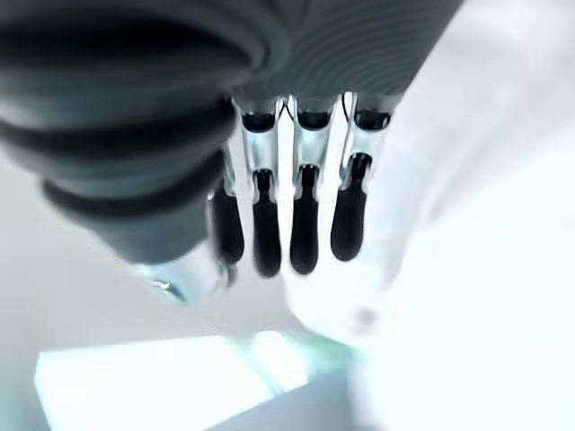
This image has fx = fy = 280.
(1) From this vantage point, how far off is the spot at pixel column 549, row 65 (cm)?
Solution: 16.1 cm
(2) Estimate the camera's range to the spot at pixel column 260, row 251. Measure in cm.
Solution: 13.1 cm
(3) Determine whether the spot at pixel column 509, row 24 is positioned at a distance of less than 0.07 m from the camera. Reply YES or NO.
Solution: NO
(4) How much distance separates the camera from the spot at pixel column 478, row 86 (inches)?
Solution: 7.4 in
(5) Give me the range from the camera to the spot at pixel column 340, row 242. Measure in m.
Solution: 0.141 m
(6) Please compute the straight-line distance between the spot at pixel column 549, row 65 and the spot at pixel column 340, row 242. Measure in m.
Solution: 0.163 m
